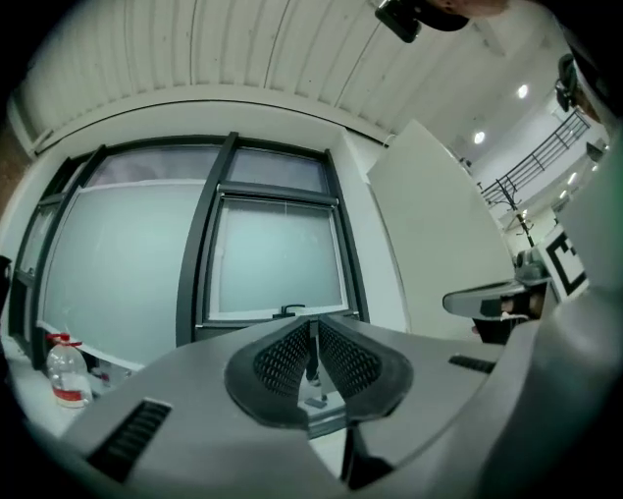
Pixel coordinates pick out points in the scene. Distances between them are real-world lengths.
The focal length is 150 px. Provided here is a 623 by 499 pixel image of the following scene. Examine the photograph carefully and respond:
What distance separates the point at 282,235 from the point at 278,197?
257mm

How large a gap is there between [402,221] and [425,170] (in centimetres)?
23.8

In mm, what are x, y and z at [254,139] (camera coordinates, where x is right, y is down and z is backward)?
(-538, -1031, -1154)

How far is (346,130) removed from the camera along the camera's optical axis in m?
1.239

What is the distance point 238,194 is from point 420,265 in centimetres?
104.3

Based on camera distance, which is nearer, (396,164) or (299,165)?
(396,164)

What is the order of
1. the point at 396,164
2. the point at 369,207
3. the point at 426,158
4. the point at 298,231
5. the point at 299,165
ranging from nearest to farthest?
the point at 426,158 < the point at 396,164 < the point at 369,207 < the point at 298,231 < the point at 299,165

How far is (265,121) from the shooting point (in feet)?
3.354

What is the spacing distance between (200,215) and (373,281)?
101.2 cm

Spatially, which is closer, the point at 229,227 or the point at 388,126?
the point at 229,227

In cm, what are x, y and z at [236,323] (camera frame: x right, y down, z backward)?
(-34.4, 34.3, -60.2)

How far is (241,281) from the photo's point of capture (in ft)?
2.446

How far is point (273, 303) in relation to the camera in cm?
75.5

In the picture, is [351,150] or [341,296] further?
[351,150]

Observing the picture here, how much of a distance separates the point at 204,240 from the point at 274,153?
1107 mm

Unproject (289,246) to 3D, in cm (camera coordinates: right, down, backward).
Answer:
(-13.5, -2.2, -91.6)

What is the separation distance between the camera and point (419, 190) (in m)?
0.502

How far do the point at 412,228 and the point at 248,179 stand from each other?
1174 mm

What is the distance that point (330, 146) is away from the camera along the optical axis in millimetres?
1336

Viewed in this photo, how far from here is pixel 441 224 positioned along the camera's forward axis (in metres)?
0.419

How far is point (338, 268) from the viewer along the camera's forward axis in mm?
945

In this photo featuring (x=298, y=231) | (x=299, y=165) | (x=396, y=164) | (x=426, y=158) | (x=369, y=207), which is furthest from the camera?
(x=299, y=165)

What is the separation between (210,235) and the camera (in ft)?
2.304
